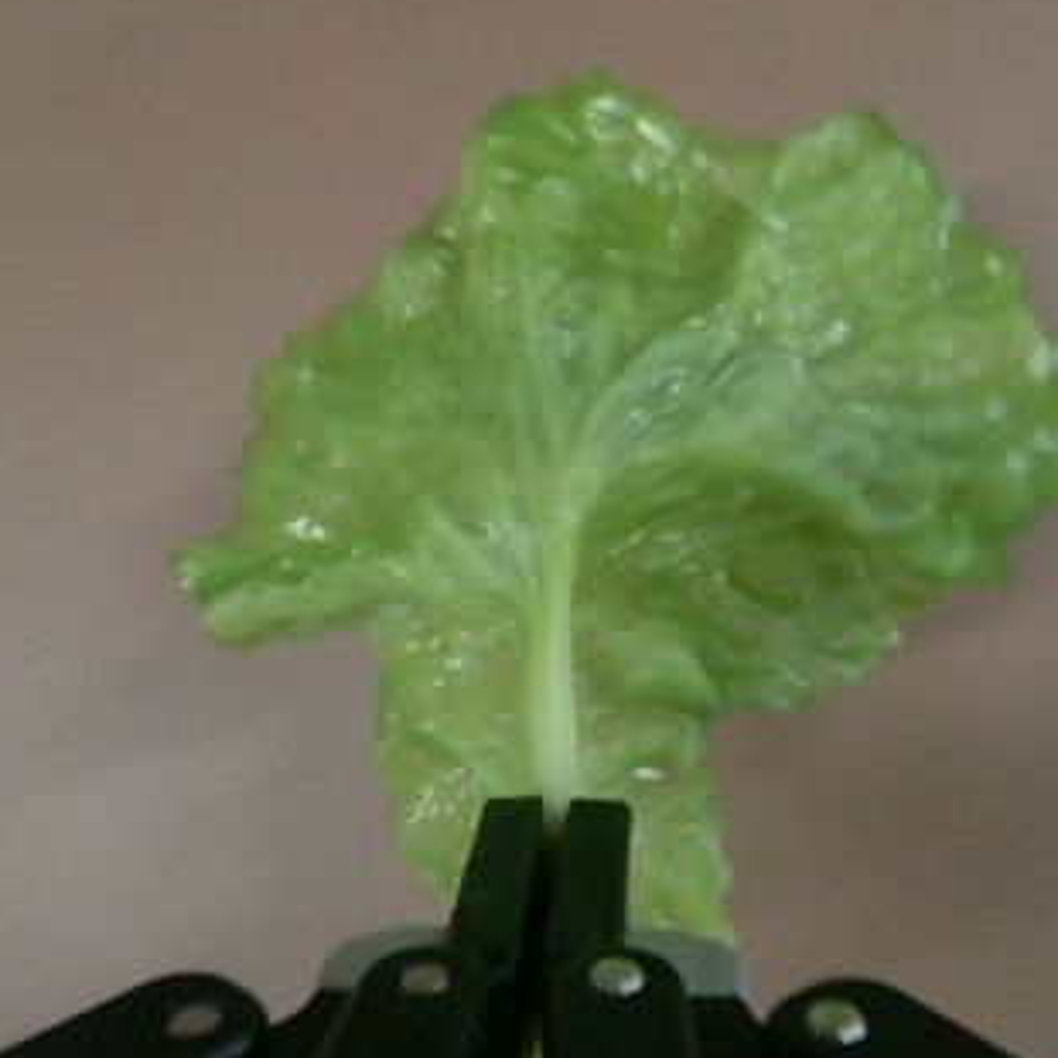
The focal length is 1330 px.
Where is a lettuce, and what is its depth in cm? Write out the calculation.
Location: (674, 414)
Opposite edges: (388, 783), (900, 139)
Size in pixels = sqrt((900 - 388)**2 + (783 - 139)**2) = 823 px
Actual size ~ 12.6 cm
Depth = focal length * actual size / size in pixels = 1330 * 12.6 / 823 = 20.4 cm
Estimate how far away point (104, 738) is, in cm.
26.1
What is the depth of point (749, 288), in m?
0.196
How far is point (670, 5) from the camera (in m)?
0.289
